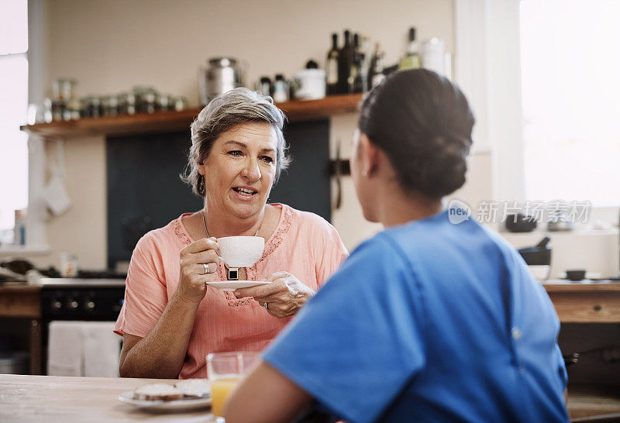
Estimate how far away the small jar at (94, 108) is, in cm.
403.1
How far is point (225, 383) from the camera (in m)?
0.91
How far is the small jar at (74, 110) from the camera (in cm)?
409.0
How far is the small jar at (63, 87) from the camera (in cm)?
412.1
